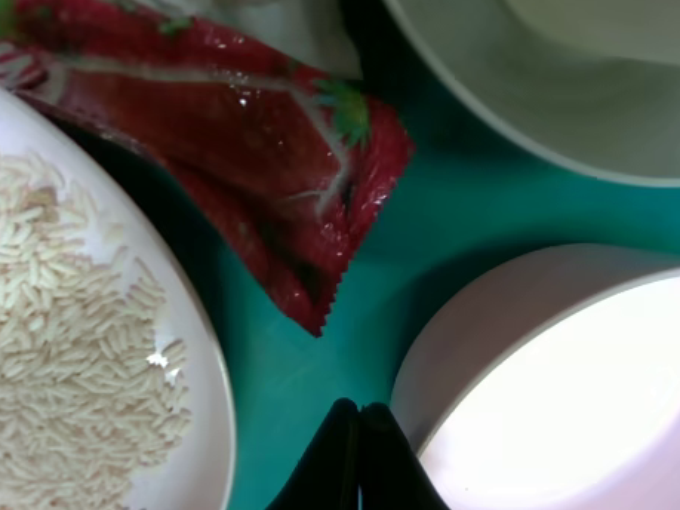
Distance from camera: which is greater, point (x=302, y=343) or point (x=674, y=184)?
Point (x=302, y=343)
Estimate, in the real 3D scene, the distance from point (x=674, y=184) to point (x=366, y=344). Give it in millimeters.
~85 mm
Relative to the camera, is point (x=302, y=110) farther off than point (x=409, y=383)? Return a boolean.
False
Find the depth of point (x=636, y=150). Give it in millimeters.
~89 mm
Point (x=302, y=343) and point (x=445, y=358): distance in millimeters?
~40 mm
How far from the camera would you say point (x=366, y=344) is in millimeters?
~137 mm
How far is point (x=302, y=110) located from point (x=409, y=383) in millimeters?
~75 mm
